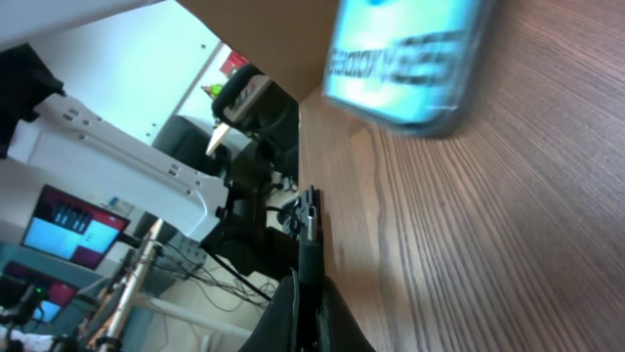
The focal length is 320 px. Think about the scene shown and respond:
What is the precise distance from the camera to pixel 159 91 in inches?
90.71

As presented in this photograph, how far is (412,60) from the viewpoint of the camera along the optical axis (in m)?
0.063

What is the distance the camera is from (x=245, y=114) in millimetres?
1796

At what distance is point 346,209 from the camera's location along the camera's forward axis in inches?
18.13

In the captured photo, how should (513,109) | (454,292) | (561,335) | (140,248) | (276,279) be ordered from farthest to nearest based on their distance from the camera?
(140,248), (276,279), (513,109), (454,292), (561,335)

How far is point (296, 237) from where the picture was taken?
0.452m

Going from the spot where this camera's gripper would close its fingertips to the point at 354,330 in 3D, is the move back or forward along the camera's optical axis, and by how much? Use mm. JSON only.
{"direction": "back", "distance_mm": 33}

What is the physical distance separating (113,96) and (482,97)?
256.0 centimetres

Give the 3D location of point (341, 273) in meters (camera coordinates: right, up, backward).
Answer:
(0.041, -0.124, -0.402)

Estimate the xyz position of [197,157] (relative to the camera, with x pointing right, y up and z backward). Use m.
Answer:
(-0.843, 0.133, -2.390)

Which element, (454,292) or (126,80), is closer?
(454,292)

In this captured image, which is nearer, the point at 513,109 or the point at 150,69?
the point at 513,109

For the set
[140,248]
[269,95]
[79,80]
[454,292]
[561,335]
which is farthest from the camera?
[79,80]

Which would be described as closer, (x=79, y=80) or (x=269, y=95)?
(x=269, y=95)

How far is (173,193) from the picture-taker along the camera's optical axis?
0.324 meters

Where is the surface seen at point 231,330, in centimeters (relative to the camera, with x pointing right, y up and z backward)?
(-39.0, -78.4, -158.9)

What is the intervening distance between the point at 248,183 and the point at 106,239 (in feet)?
3.752

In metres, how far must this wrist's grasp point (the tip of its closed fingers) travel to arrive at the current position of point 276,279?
0.321

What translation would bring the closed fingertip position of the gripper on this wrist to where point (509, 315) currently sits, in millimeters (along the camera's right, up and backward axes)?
(150, -69, -139)

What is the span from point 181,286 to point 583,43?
3.165m

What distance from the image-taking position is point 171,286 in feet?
9.999

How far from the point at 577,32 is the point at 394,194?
0.804 ft

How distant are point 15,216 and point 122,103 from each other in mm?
1543

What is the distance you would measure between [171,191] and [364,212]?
24.1 centimetres

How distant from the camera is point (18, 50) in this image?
27.7 centimetres

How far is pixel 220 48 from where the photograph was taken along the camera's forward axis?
85.51 inches

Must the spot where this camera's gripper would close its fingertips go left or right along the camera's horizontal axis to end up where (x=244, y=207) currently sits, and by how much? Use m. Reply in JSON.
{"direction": "left", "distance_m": 0.076}
